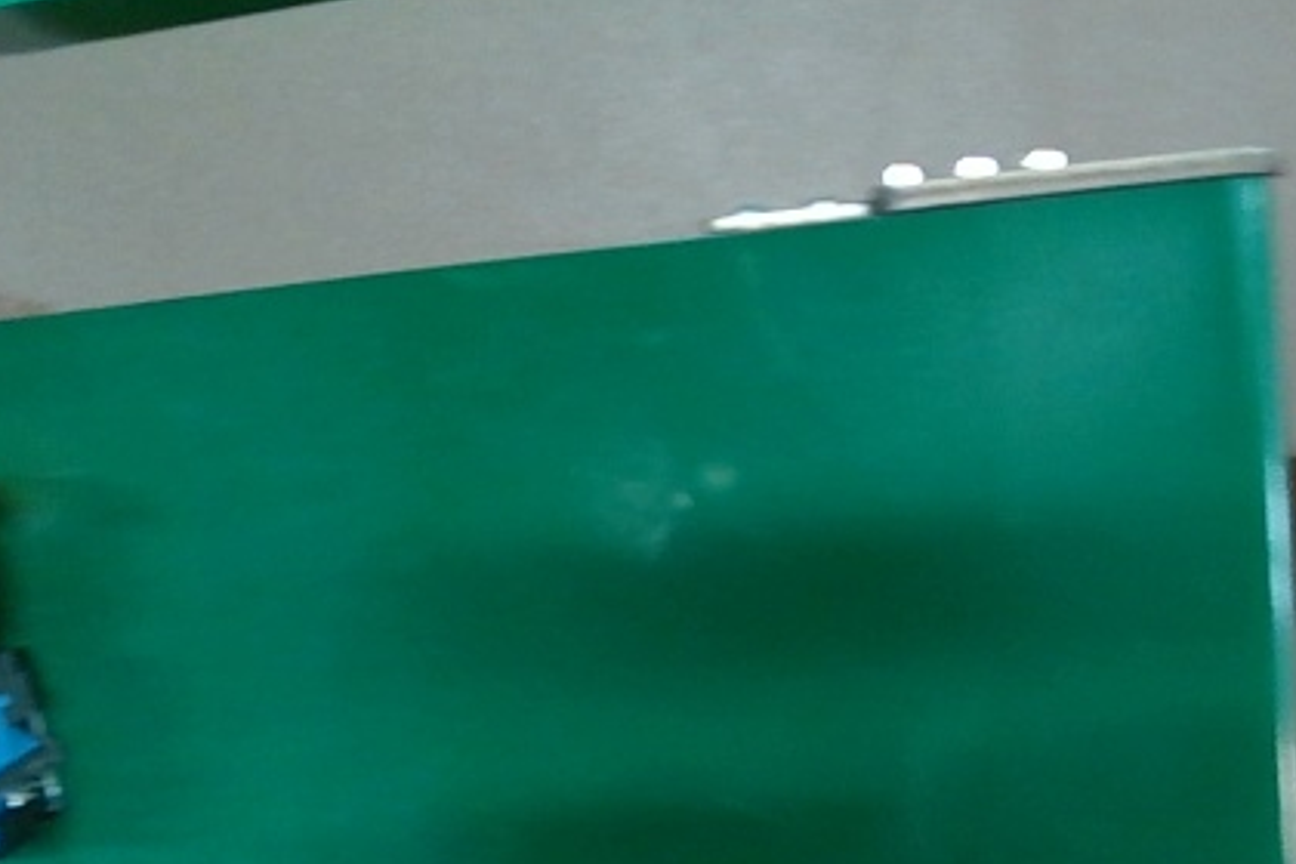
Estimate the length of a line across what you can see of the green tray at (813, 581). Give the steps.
Actual size ≈ 26.4 cm
Edge pixels: (6, 636), (1285, 526)
Apparent size = sqrt((1285 - 6)^2 + (636 - 526)^2) = 1284 px
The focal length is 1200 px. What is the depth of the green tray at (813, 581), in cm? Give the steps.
Distance = focal length * actual size / apparent size = 1200 * 26.4 / 1284 = 24.7 cm
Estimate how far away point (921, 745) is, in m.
0.24
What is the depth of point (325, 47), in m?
0.29
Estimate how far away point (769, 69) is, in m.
0.29
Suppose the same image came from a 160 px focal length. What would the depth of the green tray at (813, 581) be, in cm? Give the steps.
Distance = focal length * actual size / apparent size = 160 * 26.4 / 1284 = 3.3 cm
